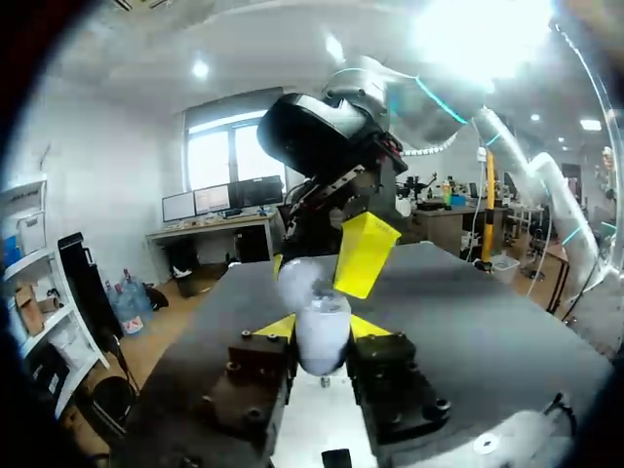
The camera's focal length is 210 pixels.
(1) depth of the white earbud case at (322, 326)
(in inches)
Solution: 3.4
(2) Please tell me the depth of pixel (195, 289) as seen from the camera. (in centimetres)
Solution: 193.8
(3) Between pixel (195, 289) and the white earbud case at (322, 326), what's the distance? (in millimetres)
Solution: 2385
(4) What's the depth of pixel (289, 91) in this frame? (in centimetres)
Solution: 241.8
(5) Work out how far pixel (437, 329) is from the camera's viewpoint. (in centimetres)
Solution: 25.5
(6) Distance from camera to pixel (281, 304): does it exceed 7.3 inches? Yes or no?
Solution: yes
